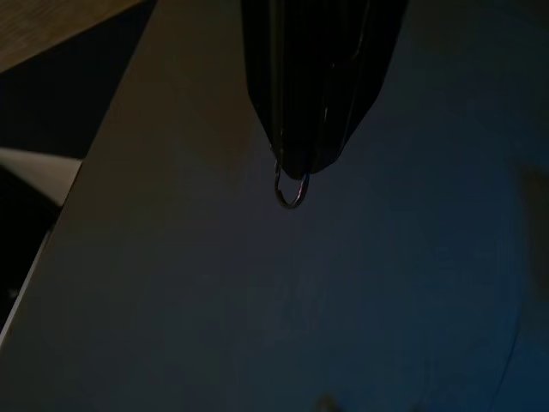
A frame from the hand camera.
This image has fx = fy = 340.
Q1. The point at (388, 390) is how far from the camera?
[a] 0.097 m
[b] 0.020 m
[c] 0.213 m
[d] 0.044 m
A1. [c]

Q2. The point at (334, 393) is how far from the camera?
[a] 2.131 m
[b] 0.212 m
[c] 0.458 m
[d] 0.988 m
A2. [b]

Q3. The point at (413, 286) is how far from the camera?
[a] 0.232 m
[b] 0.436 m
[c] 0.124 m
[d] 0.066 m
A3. [a]

